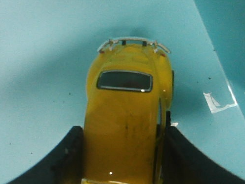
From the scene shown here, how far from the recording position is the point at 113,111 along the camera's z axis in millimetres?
103

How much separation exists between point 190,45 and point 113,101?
90 millimetres

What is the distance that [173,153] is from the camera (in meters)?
0.092

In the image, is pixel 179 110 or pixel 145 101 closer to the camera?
pixel 145 101

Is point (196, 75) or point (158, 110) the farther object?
point (196, 75)

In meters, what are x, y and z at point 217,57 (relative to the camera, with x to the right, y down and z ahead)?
(0.067, -0.024, 0.170)

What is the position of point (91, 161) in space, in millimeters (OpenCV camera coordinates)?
(-13, 29, 100)

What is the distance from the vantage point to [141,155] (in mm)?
99

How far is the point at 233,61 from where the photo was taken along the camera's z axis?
0.163 meters

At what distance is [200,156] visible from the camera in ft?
0.275

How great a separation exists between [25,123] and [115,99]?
0.098 meters

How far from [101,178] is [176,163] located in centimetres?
3.2

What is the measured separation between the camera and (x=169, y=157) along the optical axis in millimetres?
97

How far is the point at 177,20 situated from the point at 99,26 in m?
0.054

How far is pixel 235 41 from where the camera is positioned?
152 mm

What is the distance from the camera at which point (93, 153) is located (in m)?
0.101
